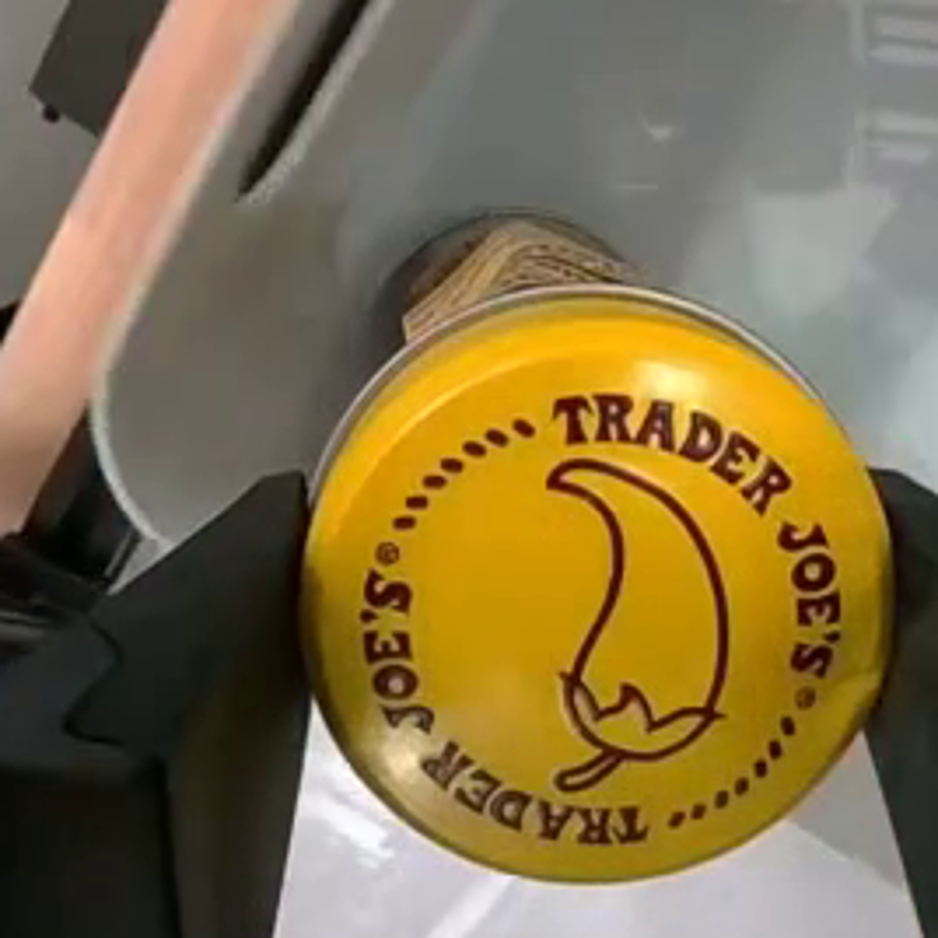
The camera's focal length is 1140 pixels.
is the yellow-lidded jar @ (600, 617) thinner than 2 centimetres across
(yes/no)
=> no
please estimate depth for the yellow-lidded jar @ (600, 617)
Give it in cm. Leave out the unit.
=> 8.3
